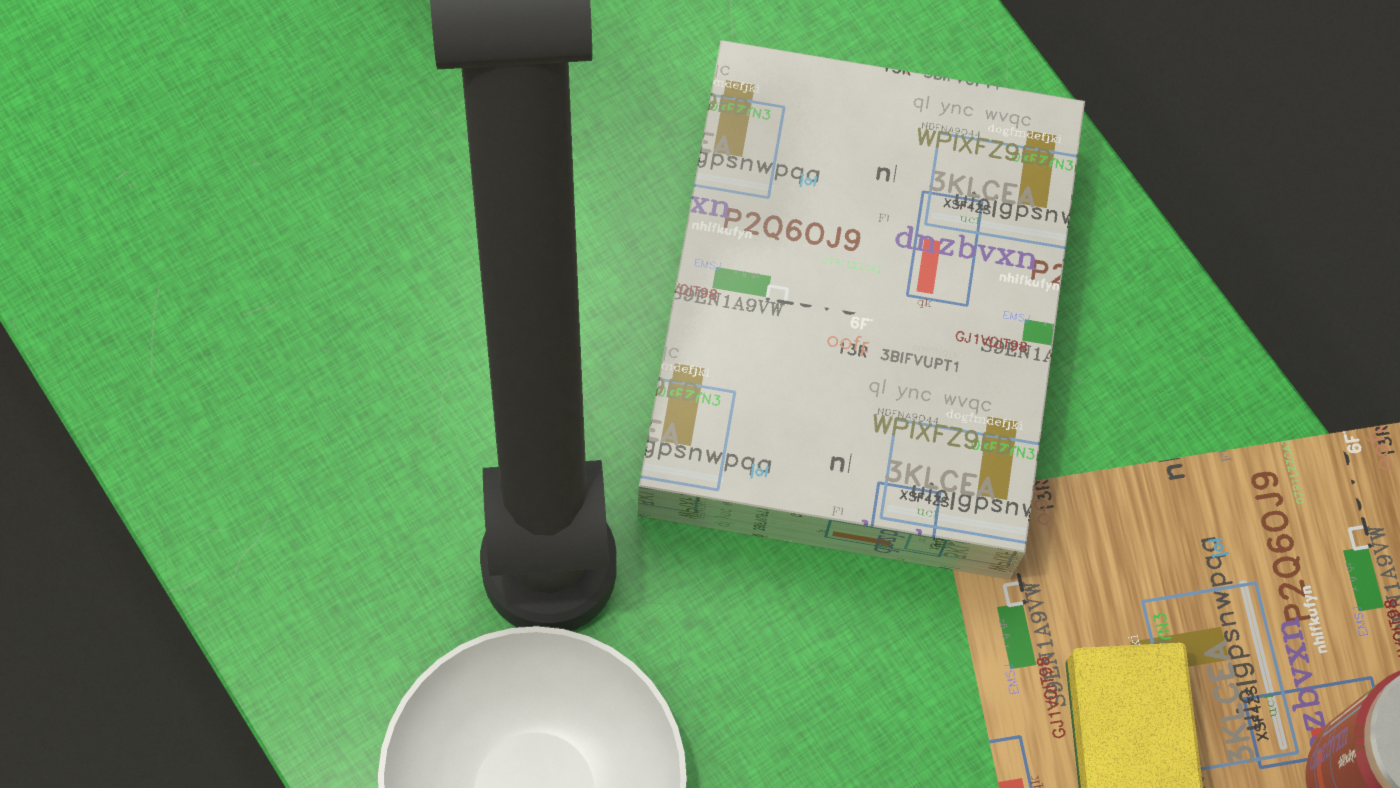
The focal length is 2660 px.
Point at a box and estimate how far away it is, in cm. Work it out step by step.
Pixel: (864, 311)
Edge pixels: (827, 547), (907, 71)
Apparent size = √((907 − 827)² + (547 − 71)²) = 483 px
Physical size ≈ 27.1 cm
Depth = focal length × physical size ÷ apparent size = 2660 × 27.1 ÷ 483 = 149.2 cm
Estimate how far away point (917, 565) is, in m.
1.449
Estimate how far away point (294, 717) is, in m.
1.410
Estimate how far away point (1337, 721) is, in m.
1.377
